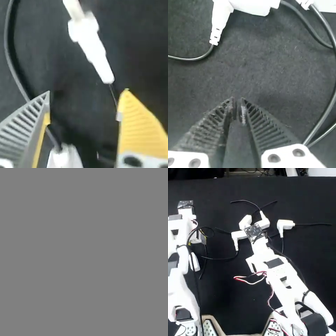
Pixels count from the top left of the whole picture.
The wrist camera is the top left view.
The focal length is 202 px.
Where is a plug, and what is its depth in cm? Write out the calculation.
Location: (87, 35)
Endpoints: (73, 41), (97, 34)
Apparent size = sqrt((97 - 73)^2 + (41 - 34)^2) = 25 px
True size: about 1.3 cm
Depth = focal length * true size / apparent size = 202 * 1.3 / 25 = 10.5 cm
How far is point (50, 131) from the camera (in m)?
0.126
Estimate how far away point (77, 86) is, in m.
0.120
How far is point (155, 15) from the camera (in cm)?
10.7
